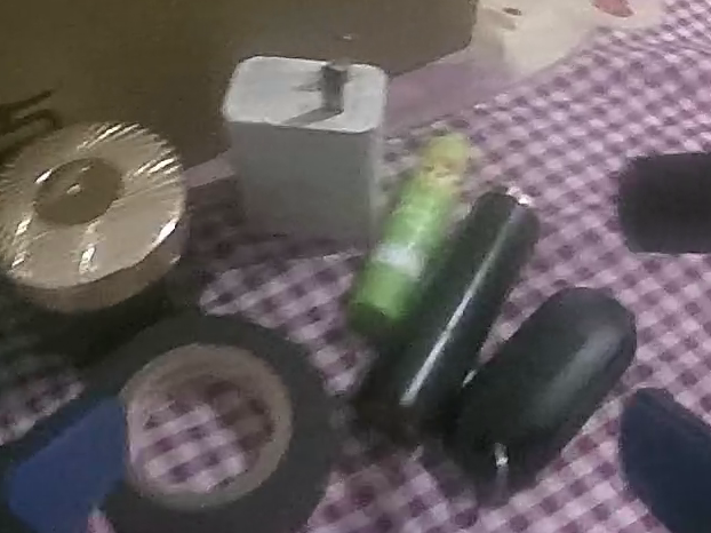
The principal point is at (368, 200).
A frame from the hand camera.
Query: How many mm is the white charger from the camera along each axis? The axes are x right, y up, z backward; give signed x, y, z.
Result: (-16, 19, -238)
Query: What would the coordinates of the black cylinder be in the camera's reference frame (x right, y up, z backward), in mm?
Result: (26, -25, -236)
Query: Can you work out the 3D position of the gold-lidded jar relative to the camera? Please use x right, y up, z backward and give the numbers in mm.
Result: (-75, -1, -219)
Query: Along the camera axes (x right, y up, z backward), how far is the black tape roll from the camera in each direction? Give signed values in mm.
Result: (-39, -61, -225)
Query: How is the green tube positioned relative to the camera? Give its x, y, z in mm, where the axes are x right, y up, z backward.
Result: (13, -7, -253)
